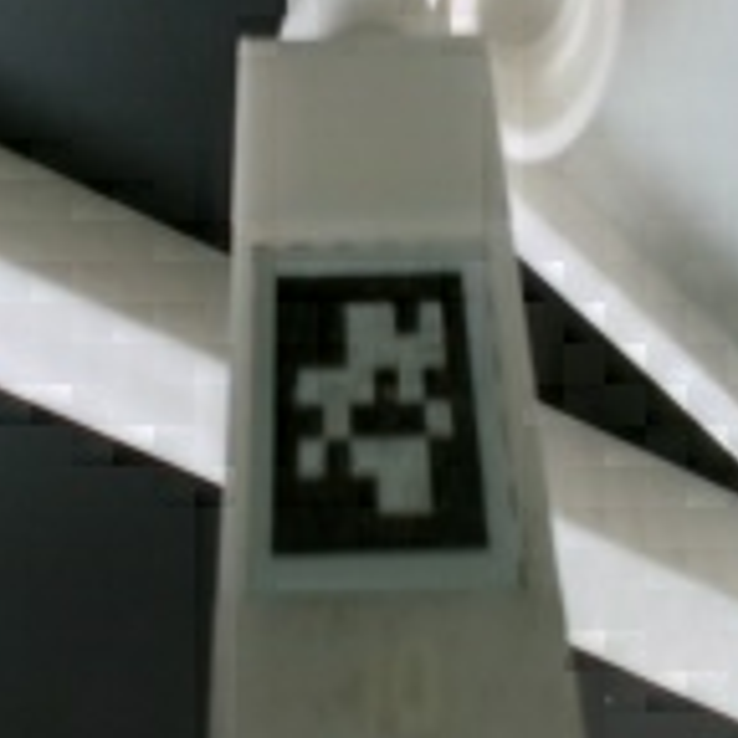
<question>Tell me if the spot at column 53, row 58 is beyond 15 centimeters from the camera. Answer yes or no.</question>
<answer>Yes</answer>
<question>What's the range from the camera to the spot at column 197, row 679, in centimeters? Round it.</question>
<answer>Maybe 26 centimeters.</answer>
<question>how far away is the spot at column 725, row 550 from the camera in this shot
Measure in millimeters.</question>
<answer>Roughly 213 millimeters.</answer>
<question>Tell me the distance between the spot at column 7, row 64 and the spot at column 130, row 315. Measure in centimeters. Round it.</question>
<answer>roughly 5 centimeters</answer>
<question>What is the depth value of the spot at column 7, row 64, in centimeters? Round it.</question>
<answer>I'd estimate 20 centimeters.</answer>
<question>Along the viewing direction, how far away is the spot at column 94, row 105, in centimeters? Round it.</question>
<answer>About 20 centimeters.</answer>
